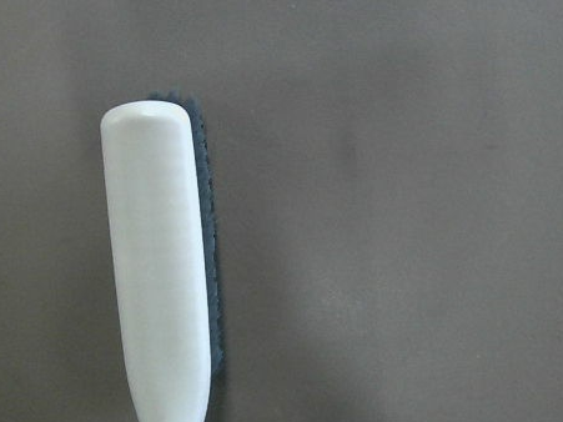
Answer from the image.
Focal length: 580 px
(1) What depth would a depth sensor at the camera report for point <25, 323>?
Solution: 31.8 centimetres
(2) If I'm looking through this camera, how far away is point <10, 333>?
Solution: 31.9 centimetres
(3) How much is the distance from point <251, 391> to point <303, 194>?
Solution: 11.3 centimetres
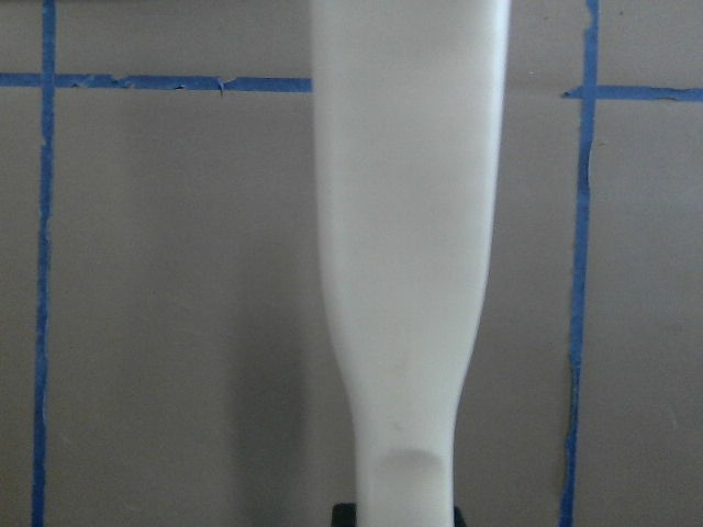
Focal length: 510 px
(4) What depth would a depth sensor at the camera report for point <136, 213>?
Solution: 37.9 centimetres
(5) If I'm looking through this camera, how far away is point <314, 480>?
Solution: 38.3 centimetres
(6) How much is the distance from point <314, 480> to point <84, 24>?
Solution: 38.1 centimetres
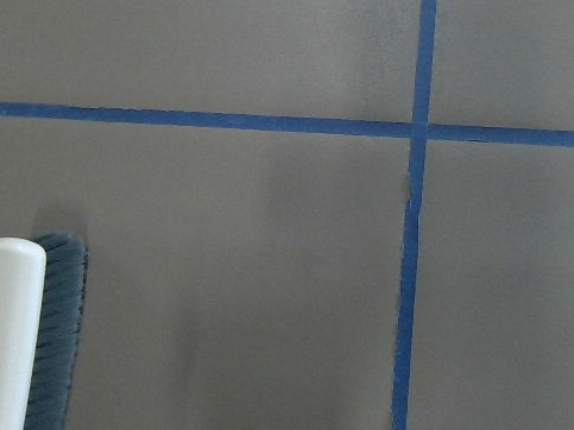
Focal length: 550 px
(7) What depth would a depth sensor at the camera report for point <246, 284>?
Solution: 35.7 centimetres
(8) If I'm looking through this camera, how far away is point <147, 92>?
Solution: 38.5 centimetres
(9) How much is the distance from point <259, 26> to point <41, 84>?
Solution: 16.0 centimetres
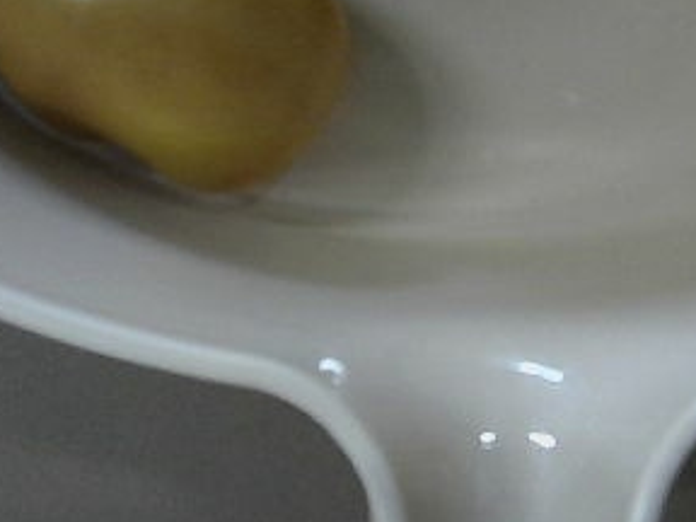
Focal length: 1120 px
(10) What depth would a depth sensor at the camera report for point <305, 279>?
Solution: 15.1 centimetres
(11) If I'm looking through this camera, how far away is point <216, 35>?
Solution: 14.2 centimetres
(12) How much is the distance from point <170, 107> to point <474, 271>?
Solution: 4.6 centimetres
